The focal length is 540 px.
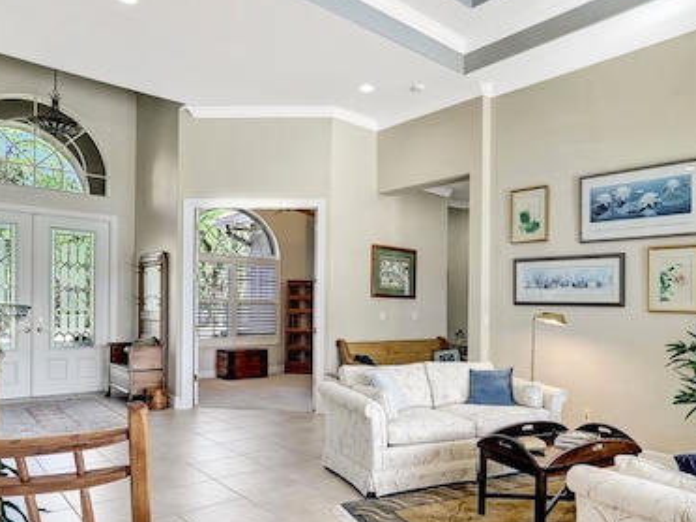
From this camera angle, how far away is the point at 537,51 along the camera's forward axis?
4829 mm

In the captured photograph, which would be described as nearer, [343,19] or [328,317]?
[343,19]

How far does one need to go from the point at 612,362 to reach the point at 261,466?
3030 millimetres

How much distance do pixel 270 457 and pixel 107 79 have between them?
3.99m

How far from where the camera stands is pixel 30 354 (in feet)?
22.7

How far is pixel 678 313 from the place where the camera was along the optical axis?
13.3 feet

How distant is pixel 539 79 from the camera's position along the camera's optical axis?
5.17m

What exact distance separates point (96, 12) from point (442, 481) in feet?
14.1

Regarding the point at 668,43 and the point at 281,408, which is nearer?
the point at 668,43

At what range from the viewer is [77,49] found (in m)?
5.05

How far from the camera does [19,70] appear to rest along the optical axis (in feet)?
23.1

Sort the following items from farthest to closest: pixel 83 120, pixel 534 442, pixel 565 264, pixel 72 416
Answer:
pixel 83 120
pixel 72 416
pixel 565 264
pixel 534 442

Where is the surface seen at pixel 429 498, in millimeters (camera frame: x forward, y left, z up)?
(3421, -539, -1568)

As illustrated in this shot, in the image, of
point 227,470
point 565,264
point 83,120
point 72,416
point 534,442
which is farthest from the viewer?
point 83,120

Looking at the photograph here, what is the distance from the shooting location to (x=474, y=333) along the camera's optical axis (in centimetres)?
547

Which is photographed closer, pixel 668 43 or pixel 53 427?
pixel 668 43

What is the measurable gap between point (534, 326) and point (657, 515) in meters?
3.37

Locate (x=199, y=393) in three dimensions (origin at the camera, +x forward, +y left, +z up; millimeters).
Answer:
(7424, 2015, -1836)

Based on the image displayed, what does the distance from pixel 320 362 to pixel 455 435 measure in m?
2.75

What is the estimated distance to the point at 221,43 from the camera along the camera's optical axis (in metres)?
4.87

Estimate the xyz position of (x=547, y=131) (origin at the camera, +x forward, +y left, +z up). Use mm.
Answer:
(5080, -1854, 1175)

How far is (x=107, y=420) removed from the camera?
5.87 m

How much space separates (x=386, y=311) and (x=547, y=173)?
265cm
